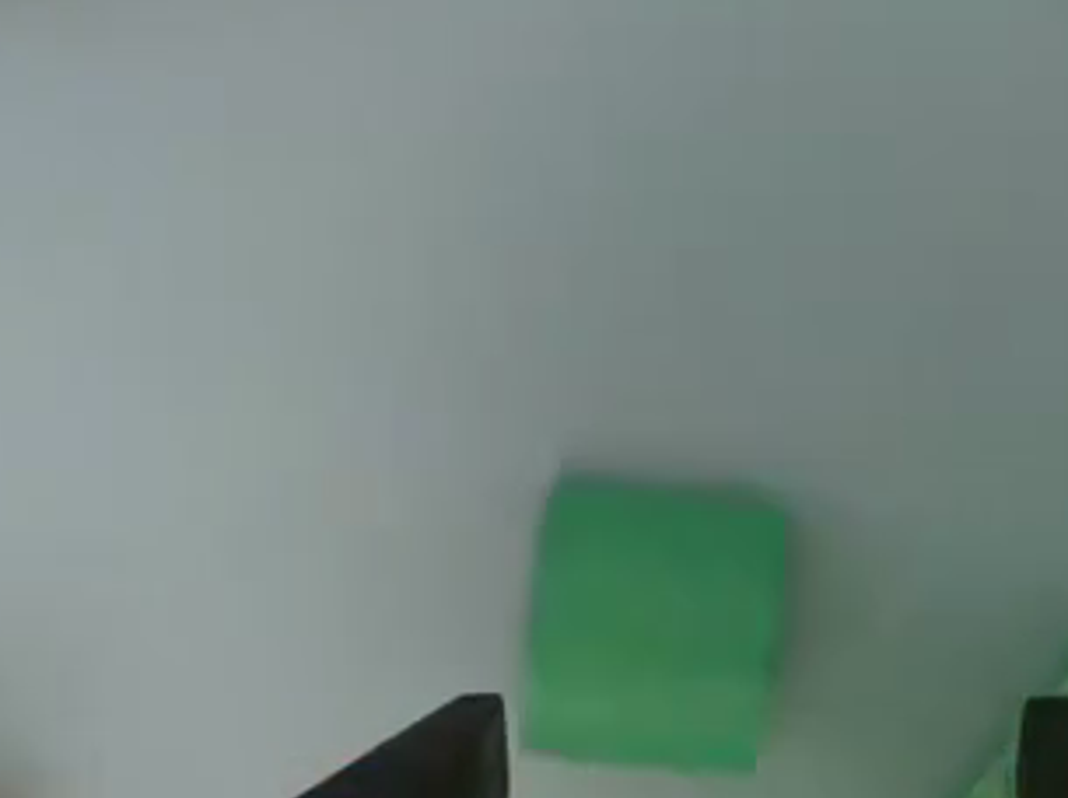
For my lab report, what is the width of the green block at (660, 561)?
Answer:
My estimate is 3.0 centimeters.
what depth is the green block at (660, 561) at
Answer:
13.7 centimeters, roughly.
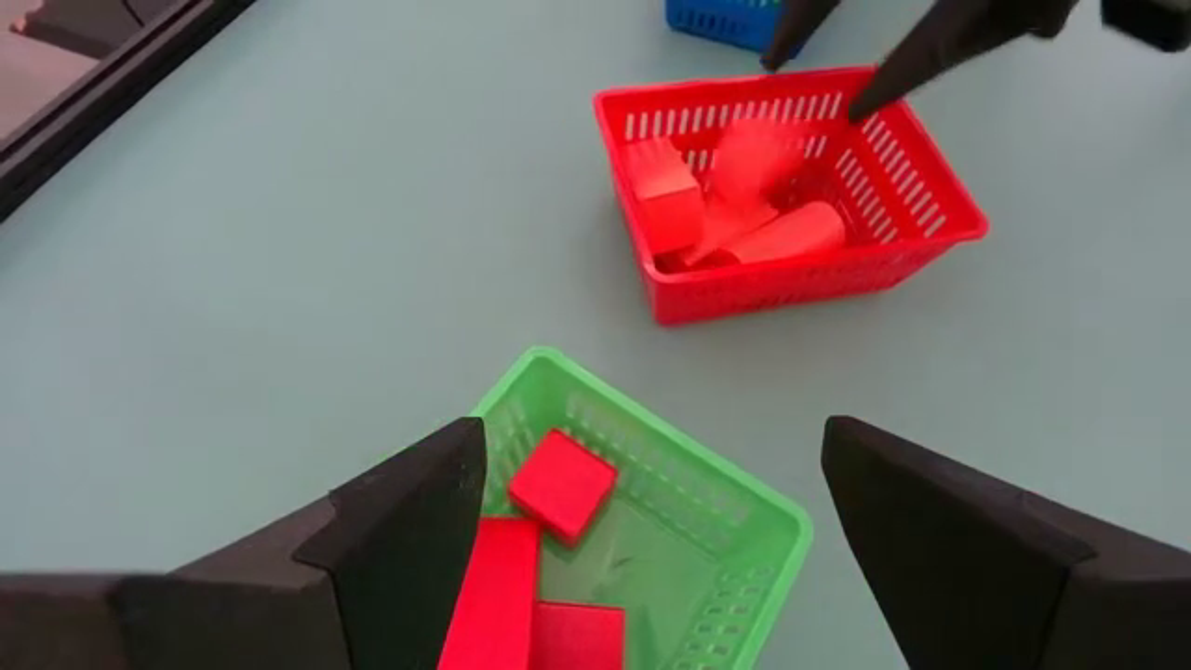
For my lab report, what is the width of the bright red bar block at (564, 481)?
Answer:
My estimate is 3.1 centimeters.
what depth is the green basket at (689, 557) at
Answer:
23.7 centimeters, roughly.
